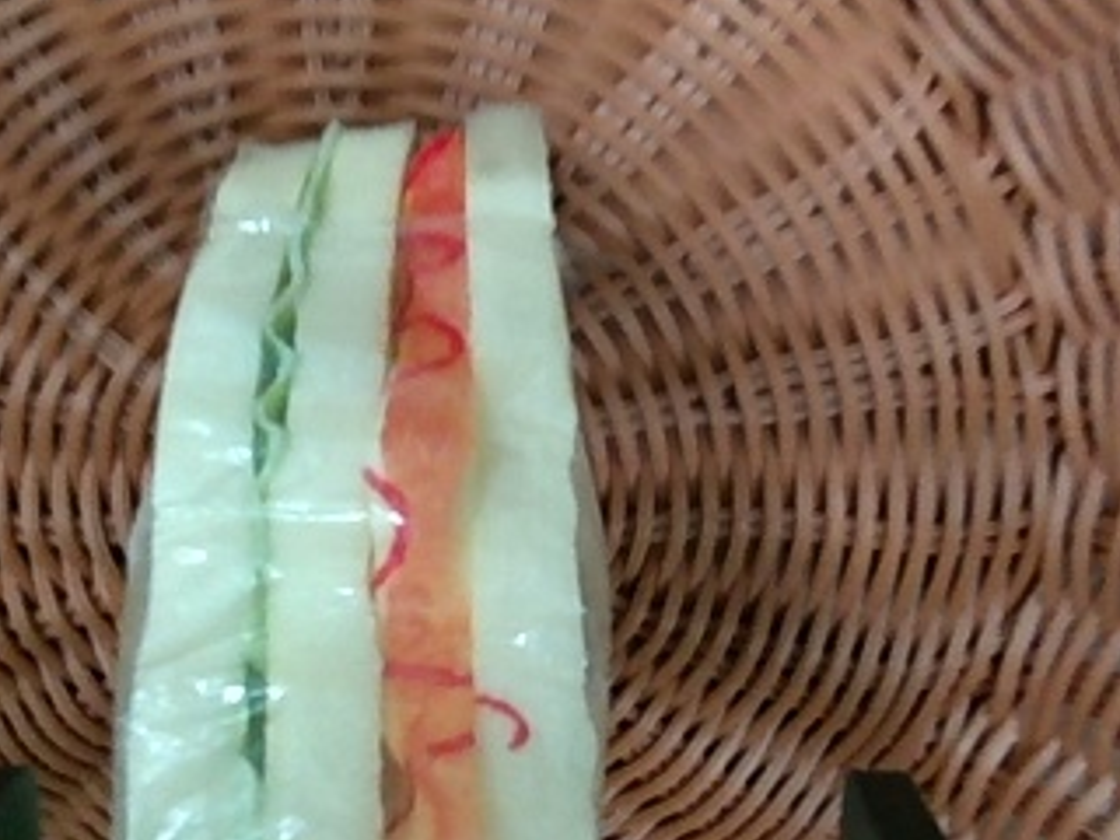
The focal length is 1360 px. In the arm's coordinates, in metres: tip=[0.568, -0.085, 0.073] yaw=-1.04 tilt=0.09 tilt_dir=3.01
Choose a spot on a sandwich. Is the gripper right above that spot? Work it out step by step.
Sandwich: at (369, 729)
Going straight down, the gripper lands at: (451, 792)
Offset right in the image ≈ -0.005 m
Offset up in the image ≈ 0.021 m
Image right, in the arm's axes = (cos(yaw), sin(yaw)) = (cos(-1.04), sin(-1.04)) = (0.506, -0.862)
Image up, in the arm's axes = (-sin(yaw), cos(yaw)) = (0.862, 0.506)
Move = offset right * image right + offset up * image up = -0.005 * (0.506, -0.862) + 0.021 * (0.862, 0.506) = (0.016, 0.015) m
Target = tip + move = (0.568, -0.085) + (0.016, 0.015) = (0.584, -0.070) m
Length of the move = sqrt(0.016^2 + 0.015^2) = 0.022 m
Lined up (within 0.02 m)? 0.022 >= 0.02, so no
